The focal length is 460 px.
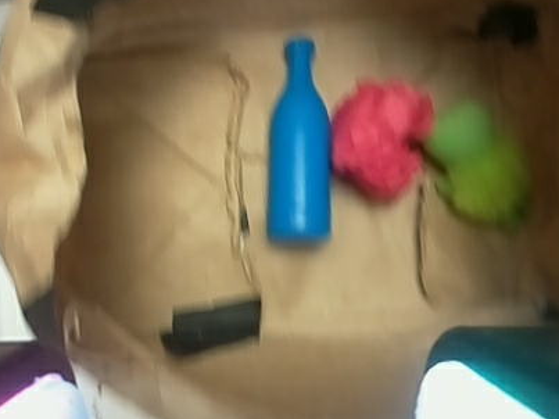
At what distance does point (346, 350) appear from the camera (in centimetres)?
24.8

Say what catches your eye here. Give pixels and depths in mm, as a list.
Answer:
- paper bag (25, 133): 148 mm
- green fuzzy toy (482, 167): 240 mm
- red paper ball (380, 136): 224 mm
- blue bottle (300, 150): 233 mm

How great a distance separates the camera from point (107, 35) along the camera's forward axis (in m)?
0.242

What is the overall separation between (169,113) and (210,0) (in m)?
0.065

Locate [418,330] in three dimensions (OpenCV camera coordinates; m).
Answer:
(0.077, 0.067, 0.259)

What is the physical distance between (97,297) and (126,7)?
158mm

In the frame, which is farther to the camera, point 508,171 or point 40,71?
point 508,171

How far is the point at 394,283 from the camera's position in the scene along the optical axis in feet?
0.855

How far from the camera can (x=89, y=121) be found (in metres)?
0.252

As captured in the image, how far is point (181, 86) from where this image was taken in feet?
0.842

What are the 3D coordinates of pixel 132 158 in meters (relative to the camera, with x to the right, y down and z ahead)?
(-0.083, -0.029, 0.253)

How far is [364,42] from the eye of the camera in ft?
0.875

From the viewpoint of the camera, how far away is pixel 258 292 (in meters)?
0.254

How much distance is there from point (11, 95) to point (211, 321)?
154 mm

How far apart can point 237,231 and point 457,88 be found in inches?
5.90

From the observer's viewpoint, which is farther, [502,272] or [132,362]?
[502,272]

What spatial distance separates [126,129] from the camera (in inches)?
9.98
